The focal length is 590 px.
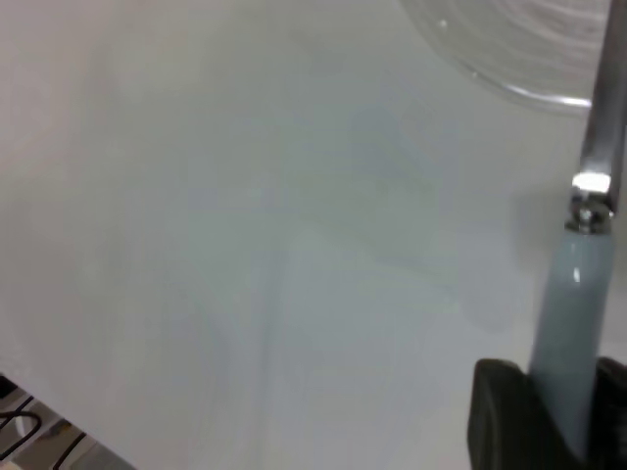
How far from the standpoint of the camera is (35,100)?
0.723 ft

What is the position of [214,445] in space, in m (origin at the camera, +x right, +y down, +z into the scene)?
(-0.043, 0.094, 0.274)

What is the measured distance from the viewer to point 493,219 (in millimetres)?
150

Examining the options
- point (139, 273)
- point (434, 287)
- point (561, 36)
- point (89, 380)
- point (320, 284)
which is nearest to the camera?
point (561, 36)

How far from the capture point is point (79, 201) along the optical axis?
23.7cm

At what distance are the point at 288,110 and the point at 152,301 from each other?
0.12m

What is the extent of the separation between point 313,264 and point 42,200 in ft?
0.42

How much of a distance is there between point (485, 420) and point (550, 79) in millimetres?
74

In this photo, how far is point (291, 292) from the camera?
0.20 metres

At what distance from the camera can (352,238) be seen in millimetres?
176

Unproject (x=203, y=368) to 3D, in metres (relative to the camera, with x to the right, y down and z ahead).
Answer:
(-0.044, 0.054, 0.249)

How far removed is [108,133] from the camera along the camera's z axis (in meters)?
0.21

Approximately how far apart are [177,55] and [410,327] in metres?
0.11

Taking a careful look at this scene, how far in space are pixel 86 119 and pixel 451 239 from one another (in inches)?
5.27

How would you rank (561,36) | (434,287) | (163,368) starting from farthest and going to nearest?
(163,368)
(434,287)
(561,36)

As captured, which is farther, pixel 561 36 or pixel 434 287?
pixel 434 287

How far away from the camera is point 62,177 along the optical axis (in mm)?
235

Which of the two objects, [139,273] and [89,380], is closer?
[139,273]

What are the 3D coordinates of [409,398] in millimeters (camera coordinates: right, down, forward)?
(33, 52, 195)

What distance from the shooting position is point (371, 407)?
0.679 ft

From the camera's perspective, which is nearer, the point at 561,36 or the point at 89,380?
the point at 561,36

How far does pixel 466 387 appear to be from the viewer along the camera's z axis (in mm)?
114

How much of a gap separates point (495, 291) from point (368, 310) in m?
0.04
